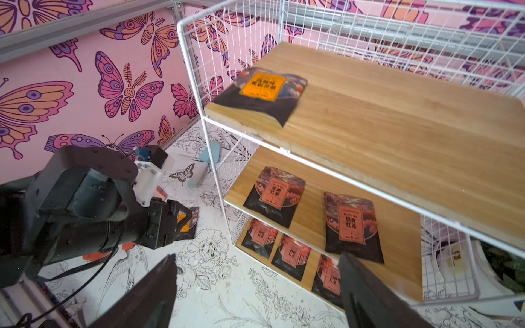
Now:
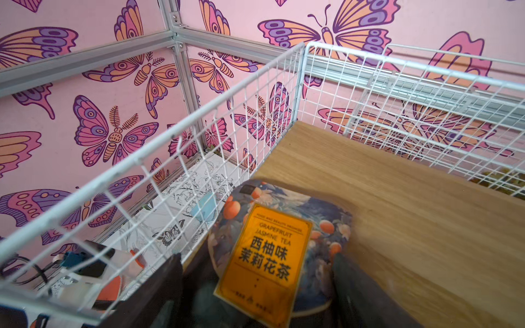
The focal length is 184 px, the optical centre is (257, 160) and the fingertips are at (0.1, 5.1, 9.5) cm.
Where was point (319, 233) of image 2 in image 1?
[290, 80]
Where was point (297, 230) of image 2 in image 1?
[280, 78]
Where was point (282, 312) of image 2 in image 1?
[272, 97]
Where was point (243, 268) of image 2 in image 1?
[253, 87]
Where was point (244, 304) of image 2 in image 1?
[254, 95]
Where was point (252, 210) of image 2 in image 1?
[256, 73]
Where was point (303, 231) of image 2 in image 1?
[282, 78]
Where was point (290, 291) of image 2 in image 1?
[276, 92]
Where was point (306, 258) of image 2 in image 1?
[283, 85]
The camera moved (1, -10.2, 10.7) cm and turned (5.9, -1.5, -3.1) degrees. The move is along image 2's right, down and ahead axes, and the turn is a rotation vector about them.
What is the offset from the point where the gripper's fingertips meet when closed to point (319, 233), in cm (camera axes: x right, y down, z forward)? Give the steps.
Match in image 1: (290, 80)
Lens distortion: small, but non-square pixels can throw off triangulation
Estimated depth: about 10.7 cm
Right of the camera: about 3.6 cm
Down from the camera: about 3.9 cm
Offset = (right, down, depth) - fingertips = (3.6, 3.9, 10.7) - (0.1, 5.1, 9.5) = (3.5, -1.2, 1.2) cm
Between the fingers? no
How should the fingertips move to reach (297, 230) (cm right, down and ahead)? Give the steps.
Match in image 1: (280, 78)
Lens distortion: small, but non-square pixels can throw off triangulation
Estimated depth: about 10.5 cm
Right of the camera: about 2.3 cm
Down from the camera: about 3.7 cm
Offset = (right, down, depth) - fingertips = (2.3, 3.7, 10.5) - (0.1, 5.1, 9.5) = (2.2, -1.4, 1.0) cm
Between the fingers? maybe
